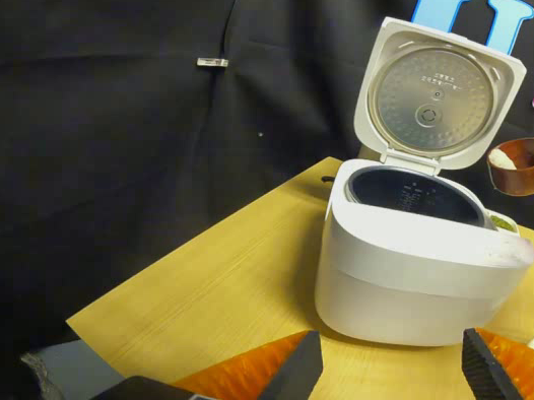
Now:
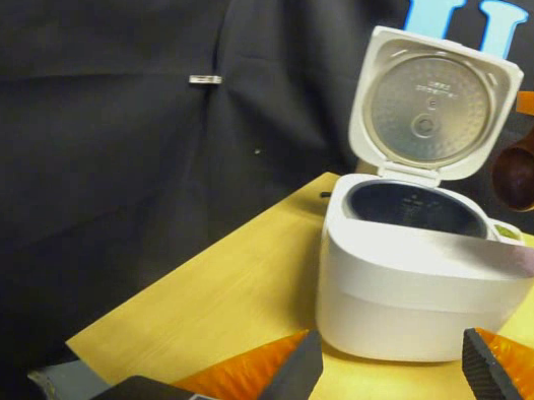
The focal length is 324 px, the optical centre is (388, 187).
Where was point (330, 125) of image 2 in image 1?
[334, 111]
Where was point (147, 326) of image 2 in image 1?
[146, 306]
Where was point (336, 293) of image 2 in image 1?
[335, 275]
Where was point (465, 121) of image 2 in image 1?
[467, 113]
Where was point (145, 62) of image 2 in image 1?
[154, 44]
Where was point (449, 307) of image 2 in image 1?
[445, 291]
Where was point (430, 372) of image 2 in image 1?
[425, 356]
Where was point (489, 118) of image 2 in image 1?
[491, 111]
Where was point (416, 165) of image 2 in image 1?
[418, 154]
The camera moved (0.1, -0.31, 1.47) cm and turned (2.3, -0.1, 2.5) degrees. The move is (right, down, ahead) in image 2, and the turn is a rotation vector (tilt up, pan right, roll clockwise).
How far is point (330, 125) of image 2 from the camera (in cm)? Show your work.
Match in image 1: (334, 111)
Lens distortion: too large to triangulate
Estimated depth ≈ 87.4 cm
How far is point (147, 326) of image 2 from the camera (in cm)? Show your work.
Match in image 1: (146, 306)
Lens distortion: too large to triangulate
Estimated depth ≈ 26.6 cm
